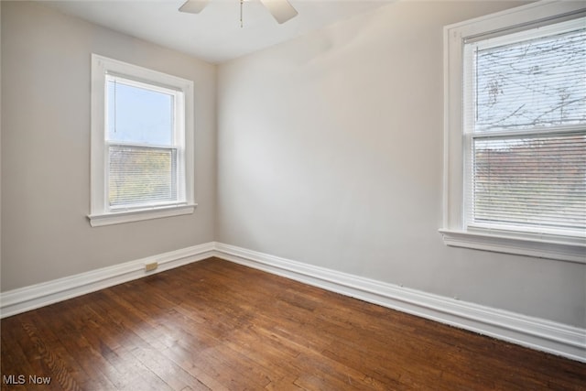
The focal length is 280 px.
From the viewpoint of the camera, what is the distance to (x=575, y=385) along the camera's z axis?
5.24ft

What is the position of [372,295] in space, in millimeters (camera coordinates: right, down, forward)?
(725, 913, 2604)

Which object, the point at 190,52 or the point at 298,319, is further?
the point at 190,52

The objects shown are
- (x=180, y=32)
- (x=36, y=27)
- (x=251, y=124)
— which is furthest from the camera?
(x=251, y=124)

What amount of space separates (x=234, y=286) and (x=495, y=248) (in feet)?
7.62

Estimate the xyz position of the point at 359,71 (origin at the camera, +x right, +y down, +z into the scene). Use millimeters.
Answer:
(609, -1133, 2609)

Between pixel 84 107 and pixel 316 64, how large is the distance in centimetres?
227

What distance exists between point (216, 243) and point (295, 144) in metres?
1.84

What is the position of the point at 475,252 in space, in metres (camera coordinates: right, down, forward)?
(1.36, 0.42, 2.12)

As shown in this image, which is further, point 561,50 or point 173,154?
point 173,154

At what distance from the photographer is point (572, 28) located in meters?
1.81

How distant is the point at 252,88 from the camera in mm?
3459

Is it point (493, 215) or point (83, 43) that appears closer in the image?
point (493, 215)

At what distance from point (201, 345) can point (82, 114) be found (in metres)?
2.37

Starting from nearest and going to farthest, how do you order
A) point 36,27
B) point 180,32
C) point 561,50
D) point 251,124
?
point 561,50 → point 36,27 → point 180,32 → point 251,124

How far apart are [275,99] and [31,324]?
116 inches

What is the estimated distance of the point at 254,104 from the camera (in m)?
3.45

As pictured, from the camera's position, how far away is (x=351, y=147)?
2689mm

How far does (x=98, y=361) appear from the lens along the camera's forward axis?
5.82 feet

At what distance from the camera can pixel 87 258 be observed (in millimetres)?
2771

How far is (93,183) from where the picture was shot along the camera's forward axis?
9.09 feet

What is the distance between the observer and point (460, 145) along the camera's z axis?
2.15m

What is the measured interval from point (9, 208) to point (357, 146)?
2977 millimetres
